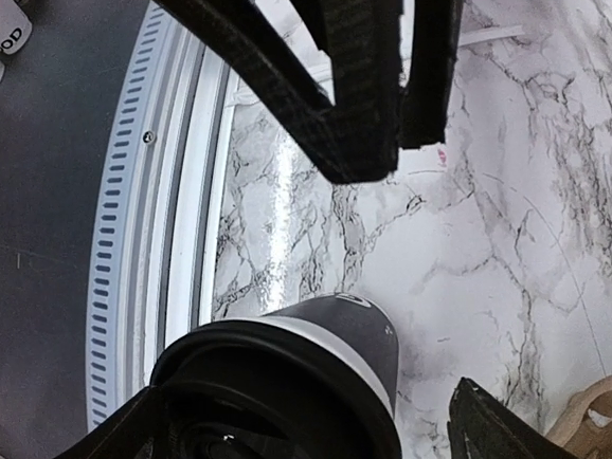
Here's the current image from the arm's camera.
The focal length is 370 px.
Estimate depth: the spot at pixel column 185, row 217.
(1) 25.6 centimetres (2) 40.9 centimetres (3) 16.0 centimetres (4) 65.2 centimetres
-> 1
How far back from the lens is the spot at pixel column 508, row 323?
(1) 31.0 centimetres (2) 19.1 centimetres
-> 2
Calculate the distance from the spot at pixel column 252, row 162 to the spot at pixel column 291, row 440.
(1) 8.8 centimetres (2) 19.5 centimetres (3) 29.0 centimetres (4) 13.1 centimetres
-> 2
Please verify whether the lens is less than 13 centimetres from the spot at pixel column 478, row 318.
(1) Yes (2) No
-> 2
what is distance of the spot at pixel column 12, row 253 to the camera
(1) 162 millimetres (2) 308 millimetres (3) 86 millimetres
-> 2
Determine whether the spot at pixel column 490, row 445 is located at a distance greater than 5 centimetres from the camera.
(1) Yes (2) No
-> 1
